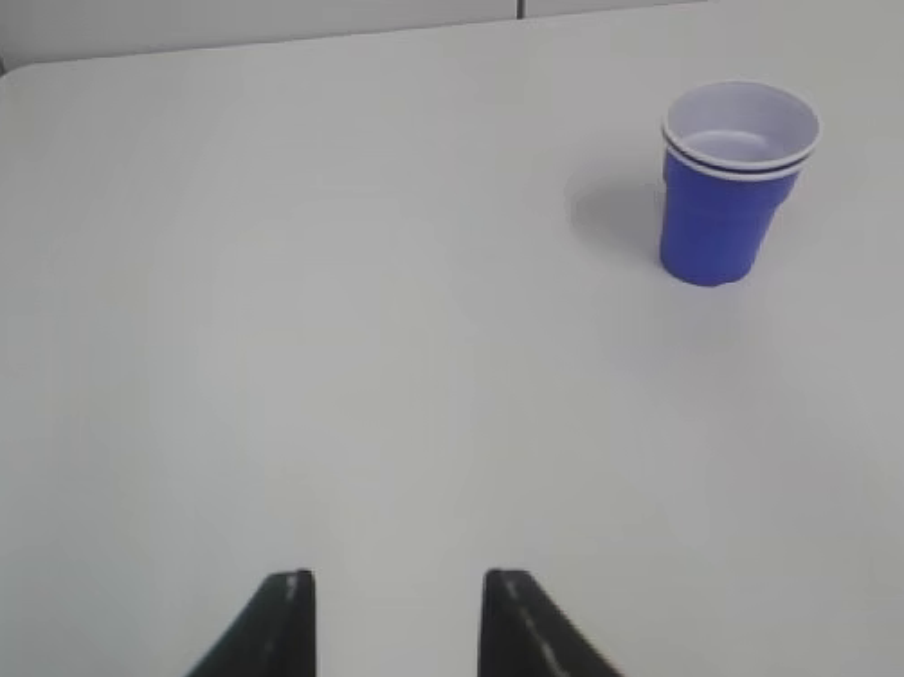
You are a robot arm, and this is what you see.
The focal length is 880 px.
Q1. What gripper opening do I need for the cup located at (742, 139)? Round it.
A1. 0.06 meters.

